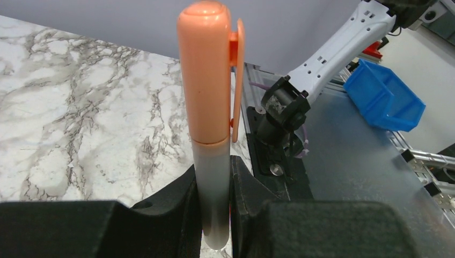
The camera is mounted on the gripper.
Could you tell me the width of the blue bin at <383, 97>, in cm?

26.0 cm

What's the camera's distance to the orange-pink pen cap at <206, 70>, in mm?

63 mm

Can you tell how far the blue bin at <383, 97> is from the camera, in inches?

27.8 in

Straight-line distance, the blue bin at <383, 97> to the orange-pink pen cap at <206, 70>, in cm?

80.7 cm

